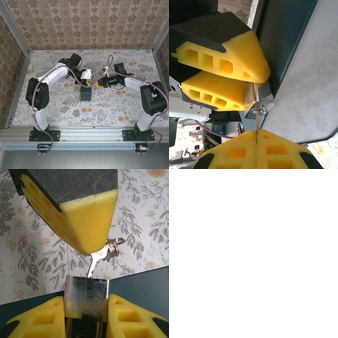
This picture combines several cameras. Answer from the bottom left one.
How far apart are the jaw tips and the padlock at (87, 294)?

Roughly 1.2 centimeters

